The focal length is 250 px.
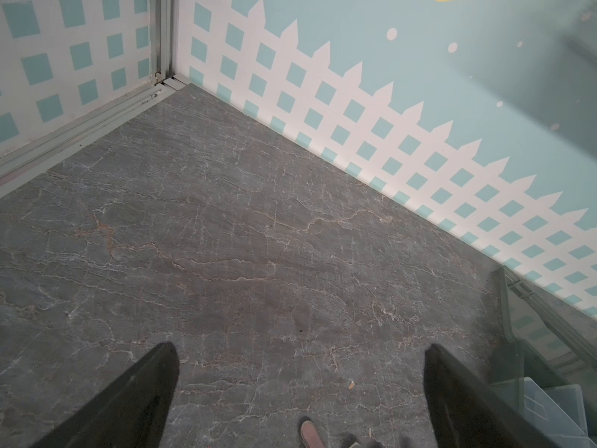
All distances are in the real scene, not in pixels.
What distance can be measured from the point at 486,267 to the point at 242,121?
1.780 feet

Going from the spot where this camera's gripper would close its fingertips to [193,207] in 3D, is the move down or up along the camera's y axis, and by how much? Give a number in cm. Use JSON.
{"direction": "up", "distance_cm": 6.8}

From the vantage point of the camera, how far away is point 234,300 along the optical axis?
26.7 centimetres

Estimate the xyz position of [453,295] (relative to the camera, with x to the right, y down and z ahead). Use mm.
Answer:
(255, 109, 417)

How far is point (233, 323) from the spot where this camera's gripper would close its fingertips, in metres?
0.176

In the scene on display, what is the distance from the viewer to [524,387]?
0.956 feet

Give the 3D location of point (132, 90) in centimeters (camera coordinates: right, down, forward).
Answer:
(-30.2, -22.8, 44.6)

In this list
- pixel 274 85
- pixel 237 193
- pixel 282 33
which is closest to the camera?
pixel 237 193

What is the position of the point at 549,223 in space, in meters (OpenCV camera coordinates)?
(0.492, -0.001, 0.493)

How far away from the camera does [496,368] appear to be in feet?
1.140

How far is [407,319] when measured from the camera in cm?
34.7

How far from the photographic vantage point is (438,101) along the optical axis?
0.412 m

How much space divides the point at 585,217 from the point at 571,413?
0.348 meters

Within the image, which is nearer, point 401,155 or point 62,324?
point 62,324

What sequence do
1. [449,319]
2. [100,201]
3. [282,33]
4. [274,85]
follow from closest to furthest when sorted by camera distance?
[100,201], [449,319], [282,33], [274,85]

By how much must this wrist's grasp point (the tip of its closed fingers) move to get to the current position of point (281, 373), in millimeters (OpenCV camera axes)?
(-16, 88, 150)

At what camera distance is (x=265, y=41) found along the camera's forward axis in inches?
16.46

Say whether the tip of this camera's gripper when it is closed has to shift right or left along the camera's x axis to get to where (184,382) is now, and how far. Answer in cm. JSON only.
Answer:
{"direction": "left", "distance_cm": 9.6}

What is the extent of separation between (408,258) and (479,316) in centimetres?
13.9

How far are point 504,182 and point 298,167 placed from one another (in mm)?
384

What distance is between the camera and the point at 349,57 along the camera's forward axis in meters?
0.403

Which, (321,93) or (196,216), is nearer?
(196,216)

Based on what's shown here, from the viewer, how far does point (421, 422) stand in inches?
10.85

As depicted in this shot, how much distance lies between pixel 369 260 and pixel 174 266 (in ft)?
0.878

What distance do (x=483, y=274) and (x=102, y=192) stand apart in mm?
620

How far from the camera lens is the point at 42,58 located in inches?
11.45

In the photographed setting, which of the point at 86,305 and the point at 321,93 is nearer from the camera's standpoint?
the point at 86,305
